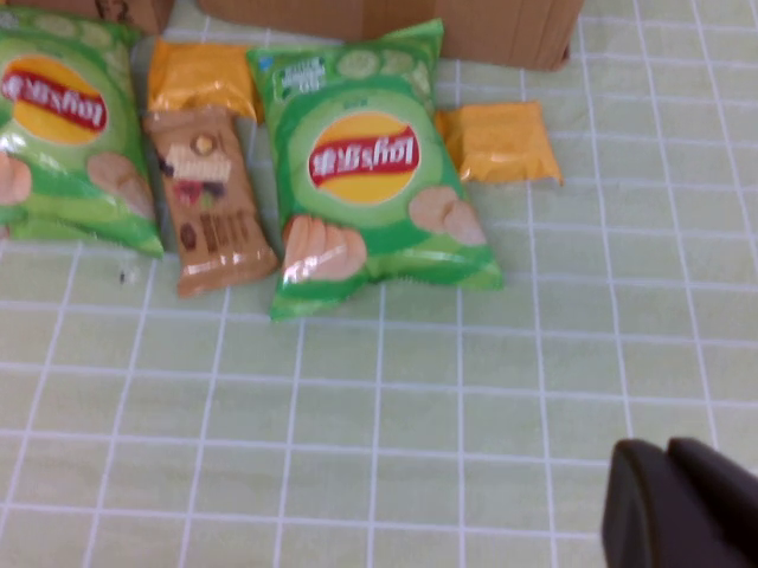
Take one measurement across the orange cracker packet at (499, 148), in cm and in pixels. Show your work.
Physical size ≈ 5.4 cm
Edge pixels: (497, 103), (501, 181)
Size in the image = √((501 - 497)² + (181 - 103)²) = 78 px
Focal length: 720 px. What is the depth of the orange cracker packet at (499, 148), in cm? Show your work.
Depth = focal length × physical size / size in the image = 720 × 5.4 / 78 = 49.8 cm
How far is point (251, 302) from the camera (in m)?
0.44
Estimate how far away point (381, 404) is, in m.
0.41
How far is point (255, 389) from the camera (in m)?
0.41
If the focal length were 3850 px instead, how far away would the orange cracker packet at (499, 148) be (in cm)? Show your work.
Depth = focal length × physical size / size in the image = 3850 × 5.4 / 78 = 266.5 cm
